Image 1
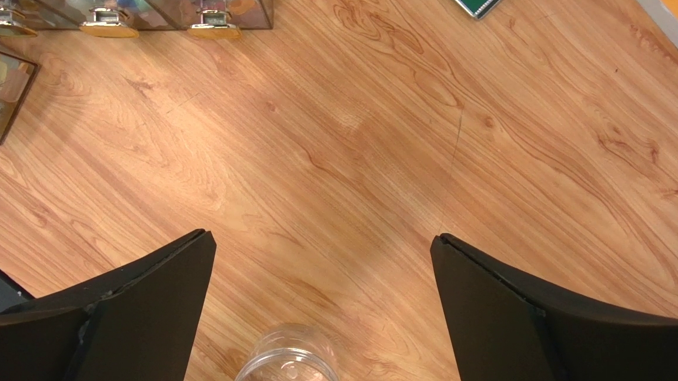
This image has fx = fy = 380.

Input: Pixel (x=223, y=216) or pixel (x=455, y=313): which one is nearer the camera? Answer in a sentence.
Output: In the depth comparison of pixel (x=223, y=216) and pixel (x=455, y=313), the closer one is pixel (x=455, y=313).
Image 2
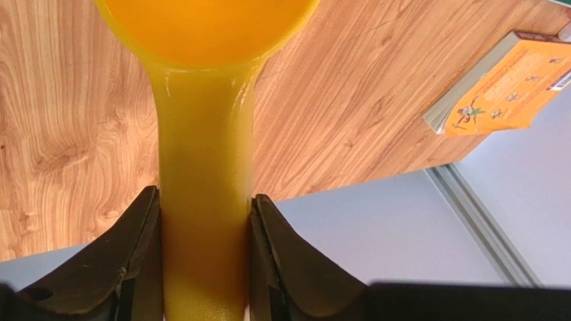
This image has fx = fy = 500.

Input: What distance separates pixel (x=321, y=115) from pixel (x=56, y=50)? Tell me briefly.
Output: Pixel (x=321, y=115) and pixel (x=56, y=50) sit about 269 millimetres from each other.
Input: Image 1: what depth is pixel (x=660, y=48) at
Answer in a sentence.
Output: The distance between the camera and pixel (x=660, y=48) comes out to 325 millimetres.
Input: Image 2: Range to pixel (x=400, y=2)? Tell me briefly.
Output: The depth of pixel (x=400, y=2) is 383 millimetres.
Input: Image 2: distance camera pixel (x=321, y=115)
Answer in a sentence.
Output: The estimated depth of pixel (x=321, y=115) from the camera is 479 millimetres.
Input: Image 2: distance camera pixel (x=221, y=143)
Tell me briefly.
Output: Pixel (x=221, y=143) appears at a camera distance of 110 millimetres.
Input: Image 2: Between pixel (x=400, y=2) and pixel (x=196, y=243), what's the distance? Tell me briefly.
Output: The straight-line distance between pixel (x=400, y=2) and pixel (x=196, y=243) is 320 millimetres.
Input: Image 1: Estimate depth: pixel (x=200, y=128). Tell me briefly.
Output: Looking through the camera, pixel (x=200, y=128) is about 317 millimetres away.
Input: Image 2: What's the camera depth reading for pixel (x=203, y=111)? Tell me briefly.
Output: The range from the camera to pixel (x=203, y=111) is 107 millimetres.
